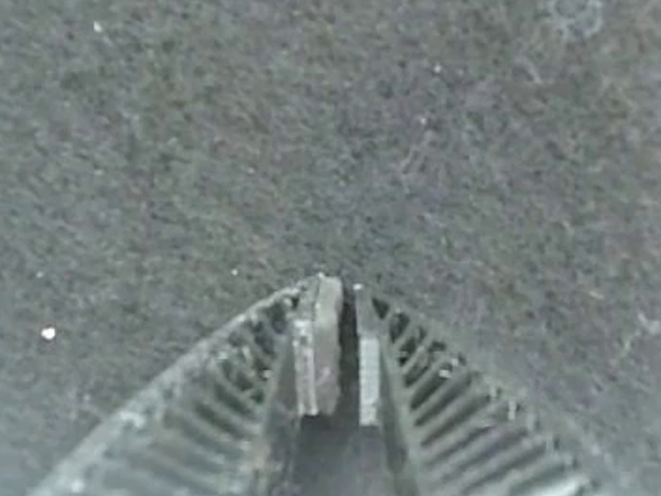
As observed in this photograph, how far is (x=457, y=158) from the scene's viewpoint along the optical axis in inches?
5.37

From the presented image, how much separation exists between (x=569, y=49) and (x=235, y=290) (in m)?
0.067

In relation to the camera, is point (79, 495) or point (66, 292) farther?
point (66, 292)

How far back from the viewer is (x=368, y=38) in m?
0.134

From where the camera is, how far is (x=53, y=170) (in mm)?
139

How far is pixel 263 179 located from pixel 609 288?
0.059m

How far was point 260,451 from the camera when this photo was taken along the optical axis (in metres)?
0.100

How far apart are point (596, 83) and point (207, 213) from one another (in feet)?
0.217

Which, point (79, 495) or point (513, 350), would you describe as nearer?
point (79, 495)

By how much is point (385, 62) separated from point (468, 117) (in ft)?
0.052

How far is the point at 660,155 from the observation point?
134mm

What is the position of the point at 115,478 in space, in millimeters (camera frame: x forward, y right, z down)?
(95, -22, 24)

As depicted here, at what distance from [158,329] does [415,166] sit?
0.163 feet

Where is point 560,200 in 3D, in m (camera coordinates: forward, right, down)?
(0.137, 0.037, -0.008)

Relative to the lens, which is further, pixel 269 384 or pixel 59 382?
pixel 59 382

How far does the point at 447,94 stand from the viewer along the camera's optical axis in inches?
5.30

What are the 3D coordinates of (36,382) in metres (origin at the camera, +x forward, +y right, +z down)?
(0.145, -0.047, 0.021)

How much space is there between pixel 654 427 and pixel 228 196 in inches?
3.12

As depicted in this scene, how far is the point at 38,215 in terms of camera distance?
0.462 feet

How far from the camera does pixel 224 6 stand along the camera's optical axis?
134 mm

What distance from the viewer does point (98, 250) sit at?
141 millimetres
